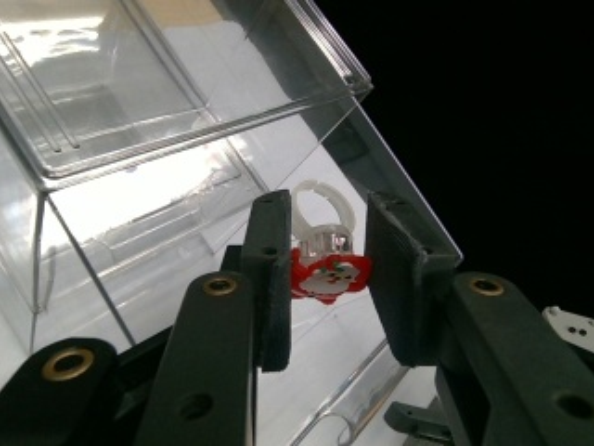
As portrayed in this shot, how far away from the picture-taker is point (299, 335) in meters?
0.373

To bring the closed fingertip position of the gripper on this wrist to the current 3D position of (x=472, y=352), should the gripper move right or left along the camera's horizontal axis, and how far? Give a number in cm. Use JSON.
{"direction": "right", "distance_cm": 1.8}

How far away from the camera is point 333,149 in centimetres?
51.9

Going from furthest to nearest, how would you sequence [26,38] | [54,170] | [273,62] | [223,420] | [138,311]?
[26,38]
[138,311]
[273,62]
[54,170]
[223,420]

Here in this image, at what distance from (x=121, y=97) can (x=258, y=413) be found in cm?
30.1

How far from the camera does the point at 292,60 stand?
0.681ft

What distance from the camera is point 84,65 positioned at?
0.369 metres

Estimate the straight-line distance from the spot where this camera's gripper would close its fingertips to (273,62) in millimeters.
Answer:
143

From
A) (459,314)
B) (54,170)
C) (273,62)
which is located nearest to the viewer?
(459,314)

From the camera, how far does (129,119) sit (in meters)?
0.362

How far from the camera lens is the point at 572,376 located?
0.054 m

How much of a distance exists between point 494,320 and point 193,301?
5.1 cm

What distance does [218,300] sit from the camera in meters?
0.071

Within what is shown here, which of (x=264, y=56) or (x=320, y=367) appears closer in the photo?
(x=264, y=56)

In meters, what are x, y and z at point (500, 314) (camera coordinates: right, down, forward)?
(0.034, 0.015, 0.067)

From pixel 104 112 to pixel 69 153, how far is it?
292mm

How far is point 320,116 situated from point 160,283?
0.664 ft

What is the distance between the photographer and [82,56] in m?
0.371

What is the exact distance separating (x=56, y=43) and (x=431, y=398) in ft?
1.653

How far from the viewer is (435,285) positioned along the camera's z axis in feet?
0.261

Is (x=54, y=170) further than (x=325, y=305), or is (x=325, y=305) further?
(x=325, y=305)

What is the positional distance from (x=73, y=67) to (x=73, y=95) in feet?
0.100

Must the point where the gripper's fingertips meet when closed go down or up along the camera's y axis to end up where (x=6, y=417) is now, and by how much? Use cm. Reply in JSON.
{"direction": "down", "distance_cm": 1.7}

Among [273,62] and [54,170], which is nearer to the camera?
[54,170]

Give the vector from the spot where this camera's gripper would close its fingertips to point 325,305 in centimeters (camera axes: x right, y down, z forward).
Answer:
(1.8, 7.5, 28.9)

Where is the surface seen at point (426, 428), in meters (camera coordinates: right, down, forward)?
(0.085, 0.136, 0.264)

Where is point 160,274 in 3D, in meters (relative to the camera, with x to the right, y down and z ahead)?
(-0.111, 0.042, 0.329)
